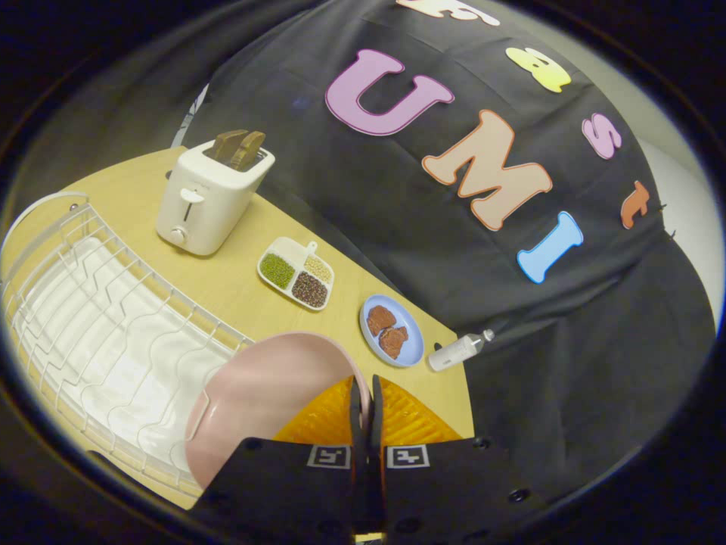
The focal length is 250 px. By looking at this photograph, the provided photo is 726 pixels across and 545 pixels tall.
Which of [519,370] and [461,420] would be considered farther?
[519,370]

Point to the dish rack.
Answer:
(107, 318)

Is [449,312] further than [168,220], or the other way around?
[449,312]

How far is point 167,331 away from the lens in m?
0.241

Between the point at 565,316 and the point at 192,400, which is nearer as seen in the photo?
the point at 192,400

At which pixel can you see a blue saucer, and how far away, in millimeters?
[409, 352], 577 millimeters

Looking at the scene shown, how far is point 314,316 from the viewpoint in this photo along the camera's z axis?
486mm

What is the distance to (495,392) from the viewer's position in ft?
2.944

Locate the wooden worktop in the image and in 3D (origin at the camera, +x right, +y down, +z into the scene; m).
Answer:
(235, 280), at (-0.237, 0.015, 0.418)

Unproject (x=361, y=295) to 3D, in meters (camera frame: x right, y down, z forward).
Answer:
(-0.005, 0.067, 0.627)

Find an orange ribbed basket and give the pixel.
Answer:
(409, 421)

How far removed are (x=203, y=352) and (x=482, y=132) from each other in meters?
0.883

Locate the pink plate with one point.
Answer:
[258,400]

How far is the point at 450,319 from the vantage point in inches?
37.59

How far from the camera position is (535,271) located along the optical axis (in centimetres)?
78.1

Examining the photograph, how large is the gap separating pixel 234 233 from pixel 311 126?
44.9 cm

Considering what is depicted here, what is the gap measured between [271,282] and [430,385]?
0.477 metres

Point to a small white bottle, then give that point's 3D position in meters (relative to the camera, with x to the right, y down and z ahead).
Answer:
(458,350), at (0.237, 0.221, 0.554)

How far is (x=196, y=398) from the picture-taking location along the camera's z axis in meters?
0.210

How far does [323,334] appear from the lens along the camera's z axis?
0.469m

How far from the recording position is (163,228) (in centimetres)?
32.8

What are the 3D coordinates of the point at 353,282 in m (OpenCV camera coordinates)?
(-0.025, 0.030, 0.643)

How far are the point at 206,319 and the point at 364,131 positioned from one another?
67.8 centimetres
